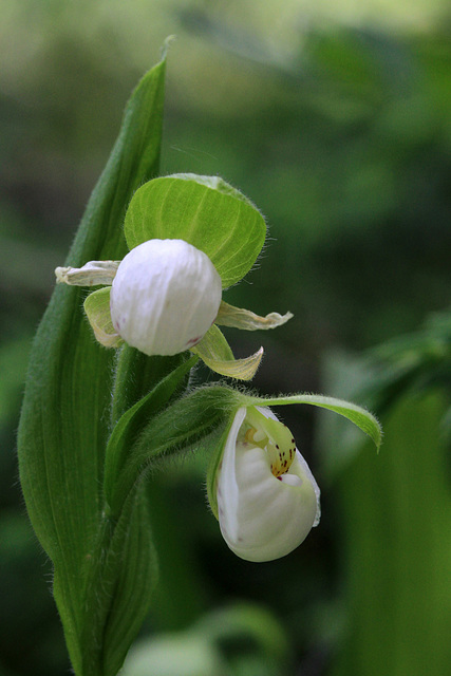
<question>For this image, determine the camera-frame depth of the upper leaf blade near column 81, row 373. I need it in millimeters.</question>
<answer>Approx. 137 millimeters</answer>
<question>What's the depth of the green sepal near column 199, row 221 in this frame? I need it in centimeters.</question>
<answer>Approx. 11.6 centimeters</answer>
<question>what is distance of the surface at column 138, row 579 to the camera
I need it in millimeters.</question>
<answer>Approx. 134 millimeters</answer>
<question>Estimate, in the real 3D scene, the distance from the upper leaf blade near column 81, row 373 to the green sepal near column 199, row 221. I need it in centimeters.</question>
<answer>Approx. 3.4 centimeters</answer>
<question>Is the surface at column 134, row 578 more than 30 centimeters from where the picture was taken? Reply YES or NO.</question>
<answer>NO</answer>
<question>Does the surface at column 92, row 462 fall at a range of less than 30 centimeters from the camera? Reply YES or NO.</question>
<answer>YES</answer>
